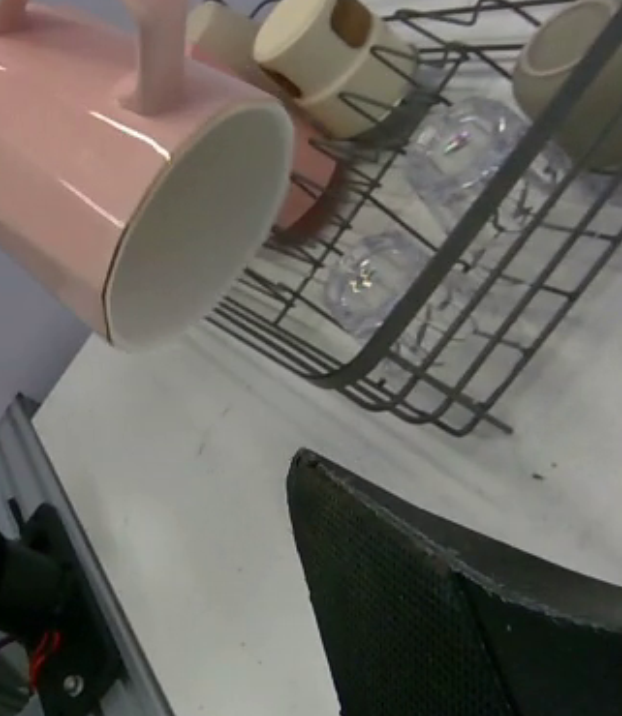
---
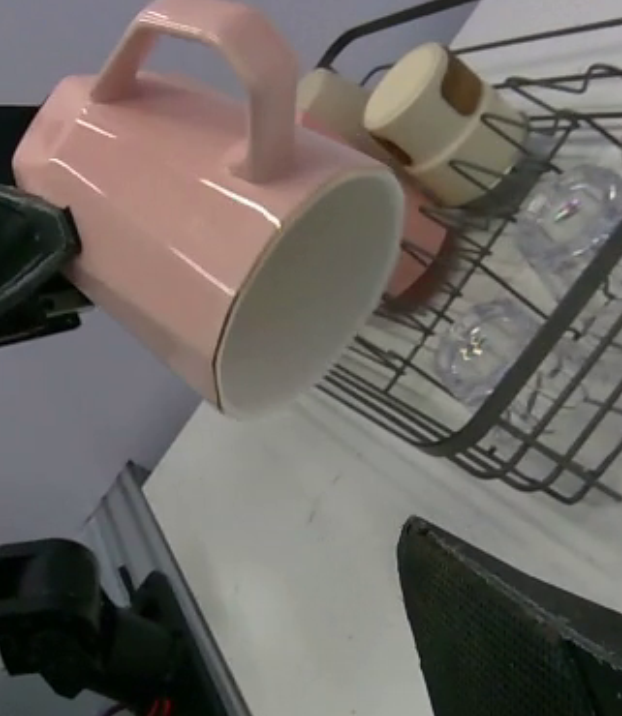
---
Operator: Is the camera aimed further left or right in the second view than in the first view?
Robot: left
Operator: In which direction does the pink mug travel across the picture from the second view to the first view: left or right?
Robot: left
